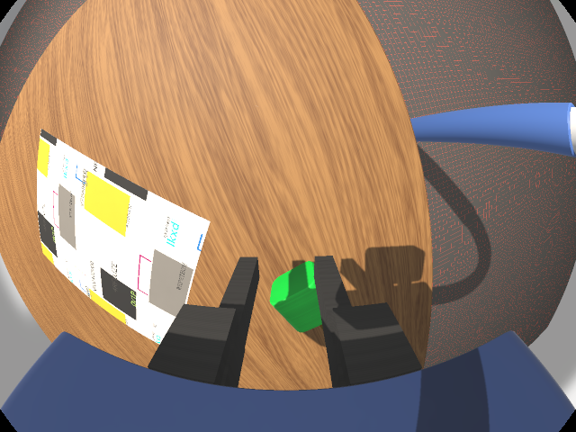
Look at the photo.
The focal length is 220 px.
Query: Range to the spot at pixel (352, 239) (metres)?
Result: roughly 0.166 m
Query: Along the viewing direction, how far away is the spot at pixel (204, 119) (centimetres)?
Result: roughly 14.0 cm
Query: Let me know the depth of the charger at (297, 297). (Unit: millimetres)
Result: roughly 140 mm
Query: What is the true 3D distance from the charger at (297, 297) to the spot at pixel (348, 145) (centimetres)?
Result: roughly 11.2 cm
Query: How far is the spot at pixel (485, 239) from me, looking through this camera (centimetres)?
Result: roughly 101.2 cm
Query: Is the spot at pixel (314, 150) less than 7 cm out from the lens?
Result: nope
